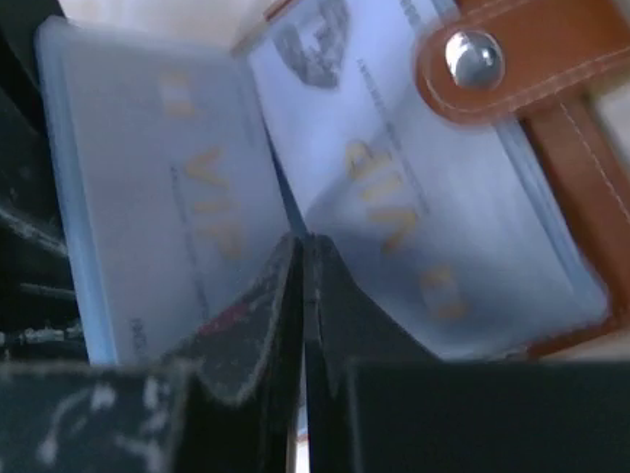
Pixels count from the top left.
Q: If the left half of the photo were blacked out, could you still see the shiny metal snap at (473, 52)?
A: yes
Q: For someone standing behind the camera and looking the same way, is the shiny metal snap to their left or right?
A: right
